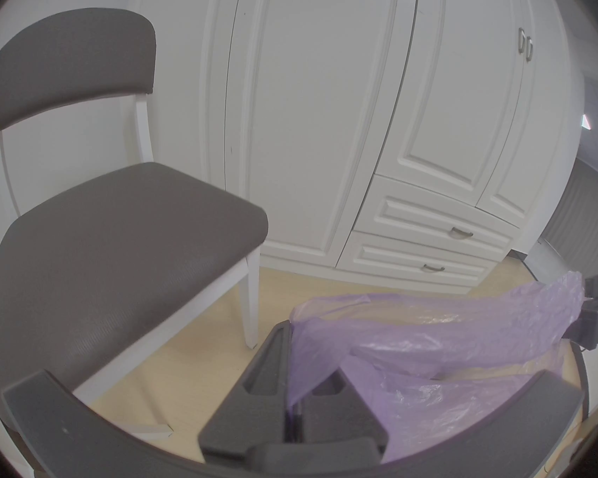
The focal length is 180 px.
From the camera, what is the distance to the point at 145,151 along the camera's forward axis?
0.306 meters

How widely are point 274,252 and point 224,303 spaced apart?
0.801 ft

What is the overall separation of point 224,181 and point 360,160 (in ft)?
1.231

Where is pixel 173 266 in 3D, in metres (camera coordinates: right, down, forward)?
(-0.099, 0.023, 0.126)

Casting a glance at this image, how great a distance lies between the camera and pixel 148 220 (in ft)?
0.530

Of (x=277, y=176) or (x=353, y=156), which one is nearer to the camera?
(x=353, y=156)

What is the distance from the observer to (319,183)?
0.474m

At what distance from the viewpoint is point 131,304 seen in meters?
0.092

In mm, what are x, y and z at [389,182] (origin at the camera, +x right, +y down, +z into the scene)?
(244, -149, 449)

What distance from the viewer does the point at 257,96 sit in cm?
34.5

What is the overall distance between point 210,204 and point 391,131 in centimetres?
43.0

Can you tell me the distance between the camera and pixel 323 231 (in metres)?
0.571

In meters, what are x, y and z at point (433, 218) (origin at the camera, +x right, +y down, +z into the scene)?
(0.422, -0.062, 0.497)

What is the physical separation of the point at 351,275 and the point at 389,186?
379 mm

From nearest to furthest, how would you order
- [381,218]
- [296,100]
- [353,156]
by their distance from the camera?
[296,100], [353,156], [381,218]

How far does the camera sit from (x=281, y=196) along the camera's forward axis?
1.671 ft

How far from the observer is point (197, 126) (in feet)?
1.279

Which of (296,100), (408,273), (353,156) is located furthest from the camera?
(408,273)

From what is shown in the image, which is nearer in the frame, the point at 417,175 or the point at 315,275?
the point at 417,175

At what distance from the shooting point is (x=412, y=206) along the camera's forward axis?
0.485 metres

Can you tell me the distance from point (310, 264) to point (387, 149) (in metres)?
0.457

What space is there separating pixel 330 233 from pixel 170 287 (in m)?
0.501
